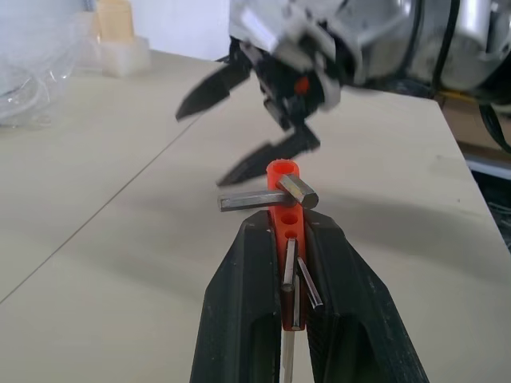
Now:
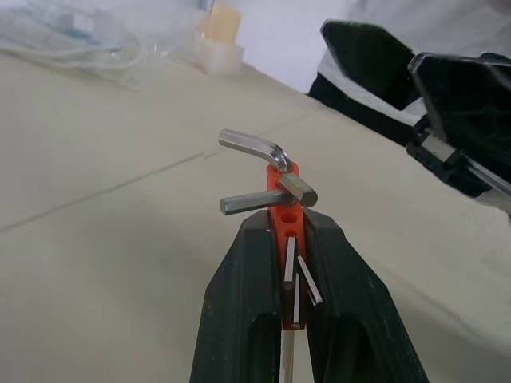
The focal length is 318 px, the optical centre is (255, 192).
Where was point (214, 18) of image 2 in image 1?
[101, 19]
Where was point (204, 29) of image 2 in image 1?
[97, 32]
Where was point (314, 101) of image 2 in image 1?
hidden
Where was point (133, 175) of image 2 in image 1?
[81, 219]
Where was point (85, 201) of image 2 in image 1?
[42, 267]
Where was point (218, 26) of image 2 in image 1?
[109, 26]
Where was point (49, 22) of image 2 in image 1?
out of view
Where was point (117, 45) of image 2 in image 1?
[9, 85]
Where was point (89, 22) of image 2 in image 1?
out of view
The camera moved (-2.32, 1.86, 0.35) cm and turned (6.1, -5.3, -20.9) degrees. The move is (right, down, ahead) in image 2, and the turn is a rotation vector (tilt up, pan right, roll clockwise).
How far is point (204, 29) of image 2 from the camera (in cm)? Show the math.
In image 1: (97, 32)
Lens distortion: small
Without the rotation = (97, 32) rotated by (-6.1, 5.3, 20.9) degrees = (194, 40)
Parallax in y = 40 - 29 = 11 px
Pixels from centre = 40 - 192 = -152 px
Depth = (focal length * move down - pixels from centre * move ahead) / parallax = (318 * 1.86 - (-152) * 0.35) / 11 = (591.48 - (-53.2)) / 11 = 644.68 / 11 = 58.6 cm
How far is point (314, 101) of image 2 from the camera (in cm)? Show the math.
In image 1: hidden, so can't triangulate
Depth by eye: about 78.0 cm
